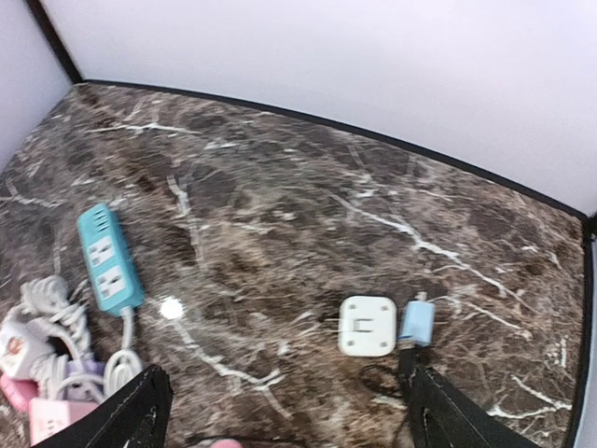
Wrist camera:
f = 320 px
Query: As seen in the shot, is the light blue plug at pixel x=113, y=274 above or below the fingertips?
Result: Above.
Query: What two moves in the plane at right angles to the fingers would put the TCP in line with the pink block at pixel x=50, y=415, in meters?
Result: Left 0.24 m, down 0.17 m.
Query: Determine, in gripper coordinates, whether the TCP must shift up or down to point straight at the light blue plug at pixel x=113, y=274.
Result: Down.
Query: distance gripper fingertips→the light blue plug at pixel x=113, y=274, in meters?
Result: Roughly 0.33 m.
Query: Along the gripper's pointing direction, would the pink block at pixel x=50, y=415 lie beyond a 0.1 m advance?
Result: Nope.
